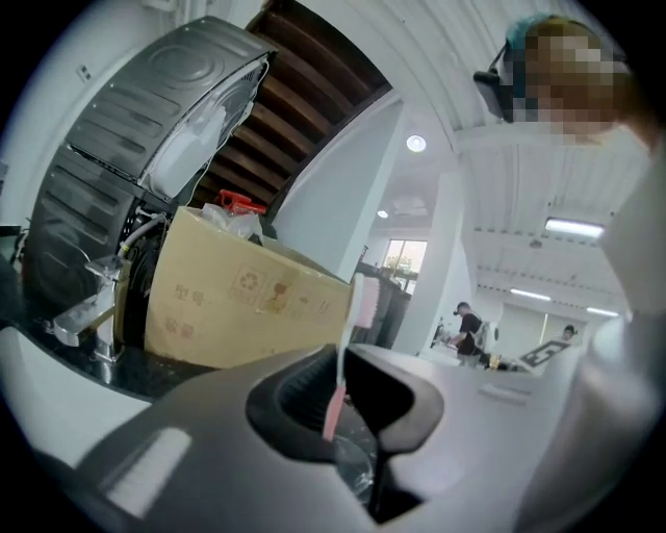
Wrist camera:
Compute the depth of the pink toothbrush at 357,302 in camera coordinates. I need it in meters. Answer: 0.101 meters.
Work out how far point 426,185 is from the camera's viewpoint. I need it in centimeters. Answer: Roughly 174.7 centimeters.
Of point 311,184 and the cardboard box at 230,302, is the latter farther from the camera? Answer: No.
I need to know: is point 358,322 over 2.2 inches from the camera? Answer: Yes.
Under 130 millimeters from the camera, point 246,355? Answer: No.
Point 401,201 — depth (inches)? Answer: About 87.1 inches.
